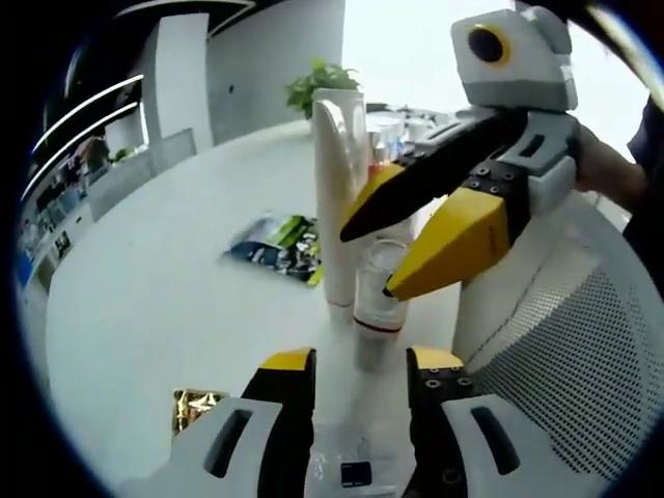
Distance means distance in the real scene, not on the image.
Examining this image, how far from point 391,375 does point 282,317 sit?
0.116 m

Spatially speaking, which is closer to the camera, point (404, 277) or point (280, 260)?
point (404, 277)

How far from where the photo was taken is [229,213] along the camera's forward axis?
353mm

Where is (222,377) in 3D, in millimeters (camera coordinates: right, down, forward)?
(-118, 109, 150)

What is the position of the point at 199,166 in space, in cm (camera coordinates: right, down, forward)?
(-58.2, -33.7, 63.2)

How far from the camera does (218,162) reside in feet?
2.074

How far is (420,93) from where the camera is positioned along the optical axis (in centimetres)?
165.9

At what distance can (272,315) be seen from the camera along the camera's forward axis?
20.5 cm

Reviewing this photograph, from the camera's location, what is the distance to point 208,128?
1.940m

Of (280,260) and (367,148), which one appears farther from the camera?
(280,260)

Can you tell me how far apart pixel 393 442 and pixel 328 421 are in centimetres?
5.3

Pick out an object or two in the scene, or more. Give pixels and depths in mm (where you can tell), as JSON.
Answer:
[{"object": "red band", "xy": [382, 330]}, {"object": "potted plant", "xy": [322, 81], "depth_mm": 702}, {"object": "tall white tube", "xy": [337, 188], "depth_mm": 109}, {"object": "white table", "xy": [156, 301]}, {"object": "gold packet", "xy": [198, 406], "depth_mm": 122}]

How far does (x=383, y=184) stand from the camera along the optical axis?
103 millimetres

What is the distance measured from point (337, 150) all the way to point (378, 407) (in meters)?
0.177

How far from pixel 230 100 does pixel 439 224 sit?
3324 millimetres

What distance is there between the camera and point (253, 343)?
7.06 inches

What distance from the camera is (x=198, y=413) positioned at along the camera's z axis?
4.61 inches

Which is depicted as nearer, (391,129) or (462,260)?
(462,260)
